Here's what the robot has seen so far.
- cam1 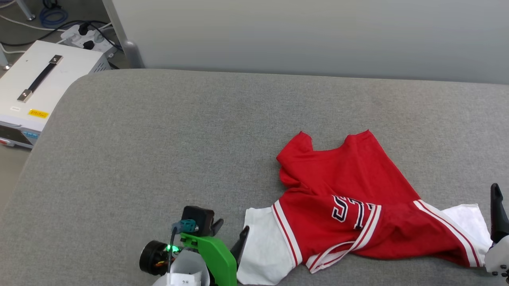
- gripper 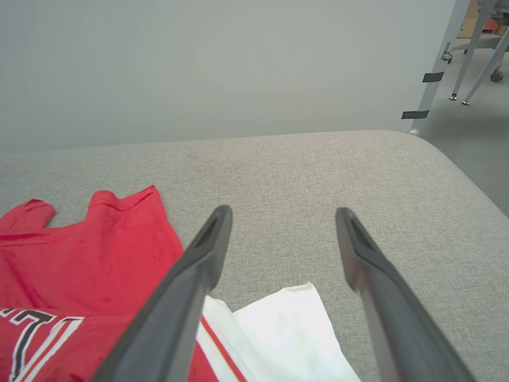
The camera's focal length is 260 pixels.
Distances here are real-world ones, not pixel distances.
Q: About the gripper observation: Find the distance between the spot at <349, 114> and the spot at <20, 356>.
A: 67.9 centimetres
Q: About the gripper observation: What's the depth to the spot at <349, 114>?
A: 63.7 centimetres
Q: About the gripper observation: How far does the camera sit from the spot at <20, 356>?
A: 17.3 centimetres
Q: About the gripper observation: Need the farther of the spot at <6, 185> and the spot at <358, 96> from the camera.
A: The spot at <358, 96>
